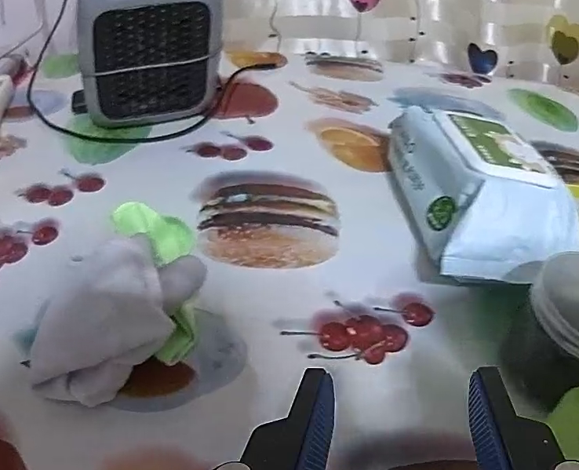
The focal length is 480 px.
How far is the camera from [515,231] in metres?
0.255

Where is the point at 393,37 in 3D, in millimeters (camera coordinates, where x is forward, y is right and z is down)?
(582, 125, -259)

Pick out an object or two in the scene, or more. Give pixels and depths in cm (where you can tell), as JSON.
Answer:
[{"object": "printed tablecloth", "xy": [275, 132], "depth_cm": 41.0}, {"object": "bright green cloth", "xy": [162, 235]}]

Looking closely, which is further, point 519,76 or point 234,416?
point 519,76

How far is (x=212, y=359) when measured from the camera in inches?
9.35

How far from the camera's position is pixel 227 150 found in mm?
383

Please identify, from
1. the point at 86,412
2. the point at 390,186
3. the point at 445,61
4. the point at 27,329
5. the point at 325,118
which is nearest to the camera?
the point at 86,412

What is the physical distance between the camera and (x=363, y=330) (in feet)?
0.840

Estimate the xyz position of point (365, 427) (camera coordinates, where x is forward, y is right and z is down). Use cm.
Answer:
(21.3, 3.3, 9.0)

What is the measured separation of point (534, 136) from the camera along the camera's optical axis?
0.460 meters

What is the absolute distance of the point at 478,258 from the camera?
255 millimetres

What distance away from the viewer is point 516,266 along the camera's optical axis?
255mm

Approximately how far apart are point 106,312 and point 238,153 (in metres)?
0.210

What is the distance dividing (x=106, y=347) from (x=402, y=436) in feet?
0.466

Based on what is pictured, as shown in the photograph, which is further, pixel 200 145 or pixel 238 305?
pixel 200 145

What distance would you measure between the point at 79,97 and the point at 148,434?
33.9 cm

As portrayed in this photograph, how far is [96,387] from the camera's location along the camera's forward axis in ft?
0.660

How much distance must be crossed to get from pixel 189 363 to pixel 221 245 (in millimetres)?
88
